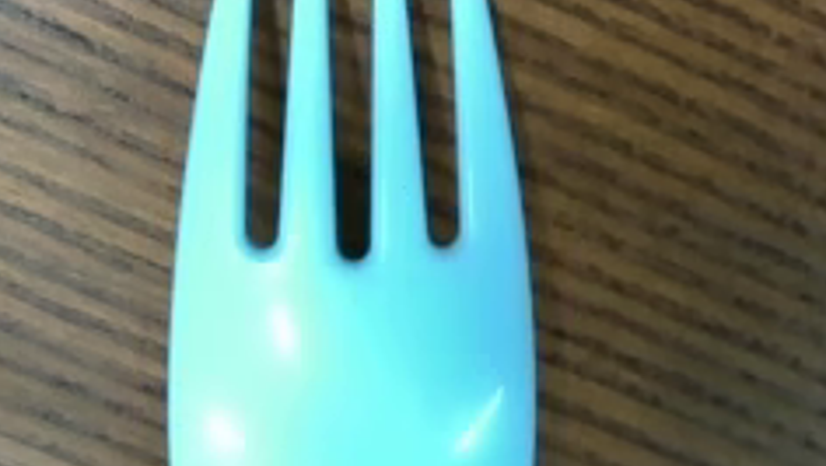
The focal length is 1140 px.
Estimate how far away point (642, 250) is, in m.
0.09
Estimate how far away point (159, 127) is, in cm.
8.5
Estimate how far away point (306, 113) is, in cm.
7.9
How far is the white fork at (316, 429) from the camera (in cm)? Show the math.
True size ≈ 2.6 cm
Edge pixels: (169, 429), (533, 429)
Size in pixels = 533 - 169 = 364 px
Distance from the camera = focal length × true size / size in pixels = 1140 × 2.6 / 364 = 8.1 cm
